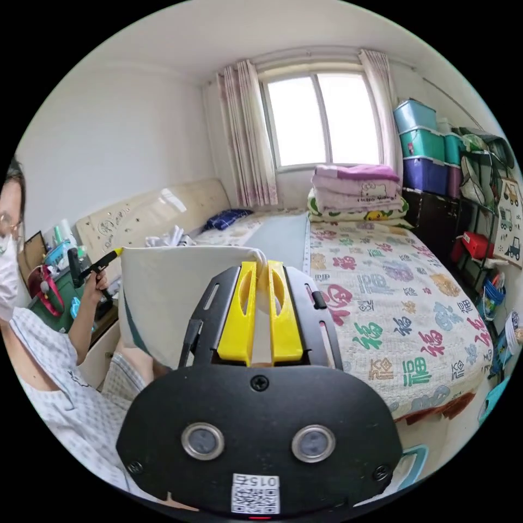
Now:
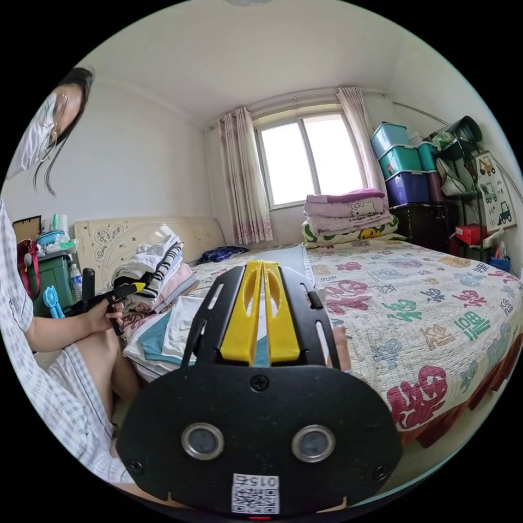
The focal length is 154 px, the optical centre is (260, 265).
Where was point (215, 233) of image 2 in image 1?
[219, 196]
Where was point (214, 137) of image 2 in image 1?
[213, 92]
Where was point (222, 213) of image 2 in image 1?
[225, 174]
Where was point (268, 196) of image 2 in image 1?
[274, 157]
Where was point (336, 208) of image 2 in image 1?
[345, 185]
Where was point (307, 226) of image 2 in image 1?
[313, 200]
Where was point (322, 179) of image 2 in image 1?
[334, 142]
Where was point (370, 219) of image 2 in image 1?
[380, 202]
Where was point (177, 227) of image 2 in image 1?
[178, 196]
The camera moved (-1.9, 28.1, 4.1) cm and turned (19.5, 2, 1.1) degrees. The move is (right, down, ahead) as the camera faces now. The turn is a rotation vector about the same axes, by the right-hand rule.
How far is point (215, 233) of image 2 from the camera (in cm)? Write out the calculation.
Same point in image 1: (219, 196)
Lens distortion: too large to triangulate
Estimated depth ≈ 273.2 cm
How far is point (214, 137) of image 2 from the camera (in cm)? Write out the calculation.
Same point in image 1: (213, 92)
Lens distortion: too large to triangulate
Estimated depth ≈ 247.9 cm
